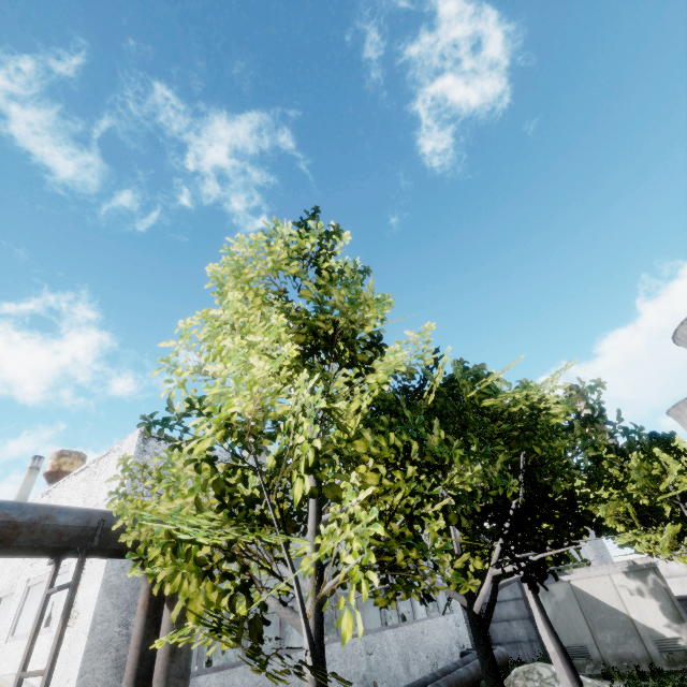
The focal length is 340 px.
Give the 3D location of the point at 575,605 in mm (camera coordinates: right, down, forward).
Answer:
(10603, 11974, 15672)

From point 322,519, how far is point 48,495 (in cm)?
1207

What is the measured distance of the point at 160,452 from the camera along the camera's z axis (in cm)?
941

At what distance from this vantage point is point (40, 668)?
23.5ft

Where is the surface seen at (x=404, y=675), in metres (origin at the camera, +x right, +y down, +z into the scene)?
(2.26, 12.39, 12.81)

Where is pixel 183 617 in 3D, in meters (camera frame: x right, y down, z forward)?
(-2.87, 4.91, 6.14)

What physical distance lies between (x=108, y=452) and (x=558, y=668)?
13891 mm

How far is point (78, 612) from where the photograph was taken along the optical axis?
7188 mm

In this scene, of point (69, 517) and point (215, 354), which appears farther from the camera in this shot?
point (69, 517)

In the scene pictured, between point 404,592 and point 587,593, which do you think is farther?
point 587,593

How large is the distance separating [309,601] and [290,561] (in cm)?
105

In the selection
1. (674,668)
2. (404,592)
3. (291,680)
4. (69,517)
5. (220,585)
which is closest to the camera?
(404,592)

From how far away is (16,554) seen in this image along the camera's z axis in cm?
566

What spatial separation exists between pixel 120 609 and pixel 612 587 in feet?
62.9

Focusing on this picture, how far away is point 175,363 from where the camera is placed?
4.41m

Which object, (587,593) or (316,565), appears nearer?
(316,565)

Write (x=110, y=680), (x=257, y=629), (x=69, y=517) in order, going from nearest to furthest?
(x=257, y=629) → (x=69, y=517) → (x=110, y=680)

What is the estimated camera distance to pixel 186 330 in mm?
4406

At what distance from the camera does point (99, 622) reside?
6.86 meters

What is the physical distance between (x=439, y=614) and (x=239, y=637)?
18244mm

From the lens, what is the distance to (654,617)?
14141mm

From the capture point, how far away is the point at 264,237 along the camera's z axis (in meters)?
5.67

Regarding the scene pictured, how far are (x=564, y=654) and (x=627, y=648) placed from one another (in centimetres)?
838
